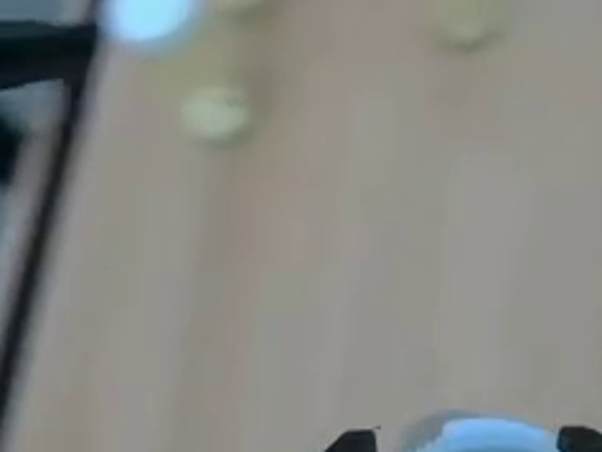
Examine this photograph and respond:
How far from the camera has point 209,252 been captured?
28.0cm

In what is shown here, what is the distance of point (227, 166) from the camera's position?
0.962 ft

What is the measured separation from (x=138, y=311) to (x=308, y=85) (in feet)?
0.32

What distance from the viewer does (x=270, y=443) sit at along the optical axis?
9.70 inches

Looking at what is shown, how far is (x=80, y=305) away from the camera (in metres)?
0.28

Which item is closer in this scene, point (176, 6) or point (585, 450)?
point (585, 450)

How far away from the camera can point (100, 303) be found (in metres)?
0.28

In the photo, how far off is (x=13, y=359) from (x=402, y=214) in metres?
0.15

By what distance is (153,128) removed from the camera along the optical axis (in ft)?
1.01

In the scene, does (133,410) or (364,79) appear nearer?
(133,410)

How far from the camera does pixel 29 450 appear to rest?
0.872 feet

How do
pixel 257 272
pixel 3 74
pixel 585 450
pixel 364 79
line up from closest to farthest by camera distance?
1. pixel 585 450
2. pixel 257 272
3. pixel 364 79
4. pixel 3 74

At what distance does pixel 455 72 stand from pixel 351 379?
11.3 centimetres

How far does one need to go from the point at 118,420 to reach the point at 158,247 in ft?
0.20

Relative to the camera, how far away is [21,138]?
405mm

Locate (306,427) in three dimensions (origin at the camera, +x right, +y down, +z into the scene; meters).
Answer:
(0.002, 0.061, 0.246)

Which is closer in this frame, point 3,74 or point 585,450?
point 585,450

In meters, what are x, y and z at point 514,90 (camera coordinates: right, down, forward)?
(0.072, -0.045, 0.279)

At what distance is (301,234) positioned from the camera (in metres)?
0.28

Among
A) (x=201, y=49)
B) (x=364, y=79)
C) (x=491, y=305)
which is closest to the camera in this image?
(x=491, y=305)

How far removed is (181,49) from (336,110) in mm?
59

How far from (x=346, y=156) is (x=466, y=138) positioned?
0.133 feet

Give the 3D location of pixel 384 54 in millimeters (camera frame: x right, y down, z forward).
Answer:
(30, -60, 297)
